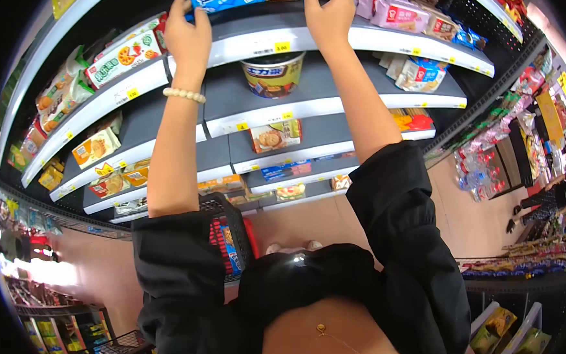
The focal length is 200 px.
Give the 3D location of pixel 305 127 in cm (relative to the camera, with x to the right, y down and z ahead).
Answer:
(8.0, -17.4, 69.5)

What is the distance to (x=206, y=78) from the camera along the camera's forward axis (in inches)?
19.33

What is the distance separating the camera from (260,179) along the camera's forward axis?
93.2 centimetres

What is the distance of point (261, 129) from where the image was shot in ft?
2.024

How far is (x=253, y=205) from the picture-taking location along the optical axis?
130.7 centimetres

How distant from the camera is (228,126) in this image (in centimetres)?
44.6

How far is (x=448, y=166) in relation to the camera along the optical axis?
1.514 meters

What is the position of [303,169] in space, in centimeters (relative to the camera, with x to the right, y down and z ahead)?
(9.5, -3.4, 91.8)

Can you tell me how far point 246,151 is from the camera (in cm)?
70.3

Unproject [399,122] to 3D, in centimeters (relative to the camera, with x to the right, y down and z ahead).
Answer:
(43.3, -20.8, 63.8)

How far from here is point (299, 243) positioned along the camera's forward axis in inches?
51.75

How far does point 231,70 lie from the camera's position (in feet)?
1.635
